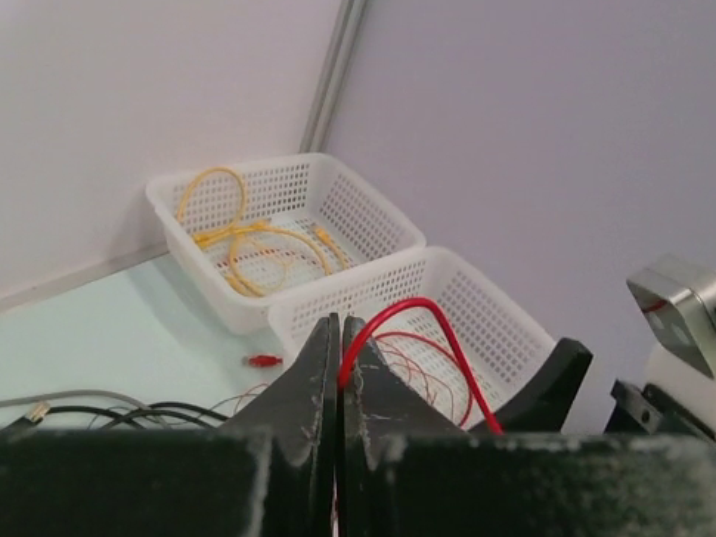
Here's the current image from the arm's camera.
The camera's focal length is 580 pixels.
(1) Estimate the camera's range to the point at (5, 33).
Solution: 50.9 centimetres, roughly.
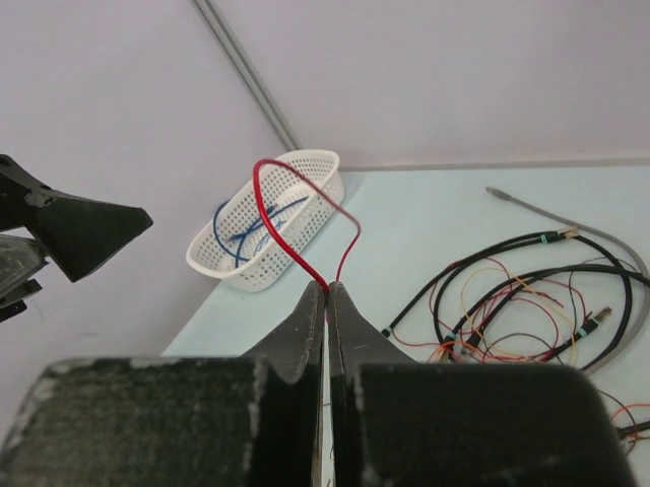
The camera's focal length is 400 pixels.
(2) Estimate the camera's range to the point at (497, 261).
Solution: 55.3 centimetres, roughly.
